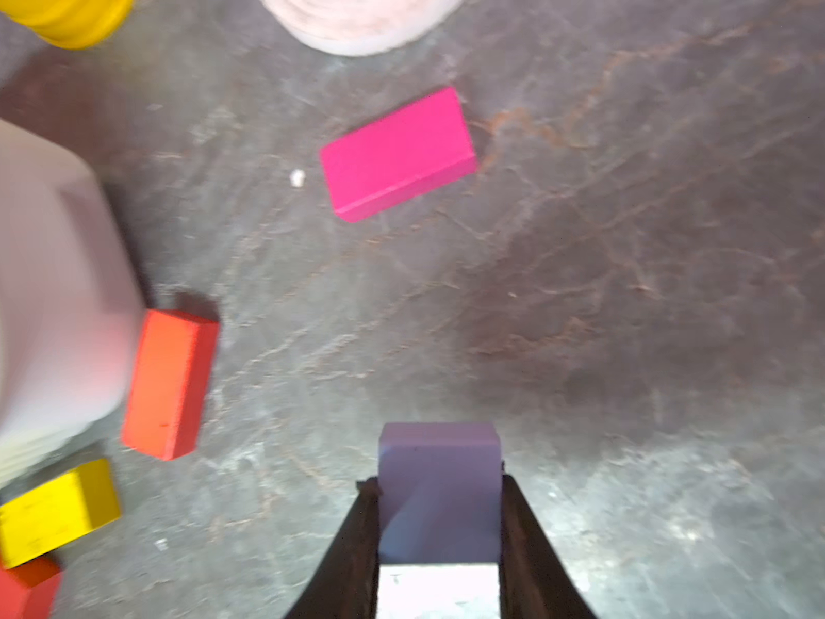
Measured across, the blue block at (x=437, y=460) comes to 2.9 cm.
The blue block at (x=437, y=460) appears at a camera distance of 8.5 cm.
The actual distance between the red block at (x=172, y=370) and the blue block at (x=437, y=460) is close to 14.0 cm.
